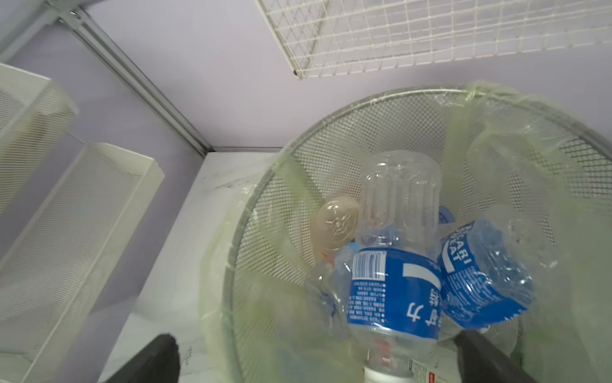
the crumpled Pocari Sweat bottle at (484, 279) range from camera (cm): 19.2
depth separation point (603, 324) to the tan-bottomed bottle at (337, 227) (cm): 15.7
the pale green bag at (579, 288) depth (cm): 17.3
the white-capped bottle at (393, 292) depth estimate (cm): 18.1
point (611, 265) depth value (cm): 15.8
